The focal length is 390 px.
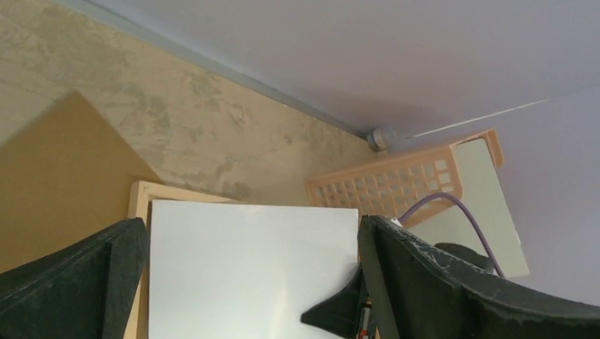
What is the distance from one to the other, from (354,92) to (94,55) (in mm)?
495

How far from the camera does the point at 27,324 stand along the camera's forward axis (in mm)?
74

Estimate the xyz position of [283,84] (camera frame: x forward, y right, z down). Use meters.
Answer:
(0.739, -0.032, -0.163)

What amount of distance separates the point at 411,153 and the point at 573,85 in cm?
44.9

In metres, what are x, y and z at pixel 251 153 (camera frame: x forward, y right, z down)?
(0.646, -0.083, -0.027)

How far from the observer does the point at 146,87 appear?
20.19 inches

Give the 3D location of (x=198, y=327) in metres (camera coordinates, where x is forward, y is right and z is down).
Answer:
(0.476, -0.126, 0.196)

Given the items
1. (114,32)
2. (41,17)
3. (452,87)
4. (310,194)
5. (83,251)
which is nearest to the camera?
(83,251)

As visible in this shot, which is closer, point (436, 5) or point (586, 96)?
point (436, 5)

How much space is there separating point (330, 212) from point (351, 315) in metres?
0.139

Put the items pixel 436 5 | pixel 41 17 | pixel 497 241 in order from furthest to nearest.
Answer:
pixel 497 241 → pixel 436 5 → pixel 41 17

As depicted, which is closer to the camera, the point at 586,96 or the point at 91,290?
the point at 91,290

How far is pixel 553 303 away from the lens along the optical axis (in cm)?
7.4

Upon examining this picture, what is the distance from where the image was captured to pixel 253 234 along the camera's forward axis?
0.535 metres

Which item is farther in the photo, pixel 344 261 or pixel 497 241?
pixel 497 241

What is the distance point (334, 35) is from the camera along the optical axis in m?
0.602

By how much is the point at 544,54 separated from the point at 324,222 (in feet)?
1.647

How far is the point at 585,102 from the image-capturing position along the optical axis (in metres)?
0.837

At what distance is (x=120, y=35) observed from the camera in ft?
1.629

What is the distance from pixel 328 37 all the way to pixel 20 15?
1.354ft

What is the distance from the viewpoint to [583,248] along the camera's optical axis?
79.7 centimetres

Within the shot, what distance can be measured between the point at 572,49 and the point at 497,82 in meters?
0.135

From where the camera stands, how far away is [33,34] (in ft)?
1.348
